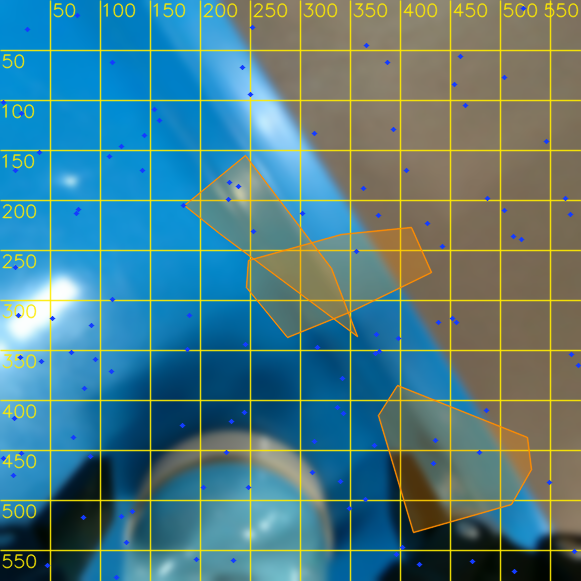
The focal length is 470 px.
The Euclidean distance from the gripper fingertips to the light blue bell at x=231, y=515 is 34 millimeters.
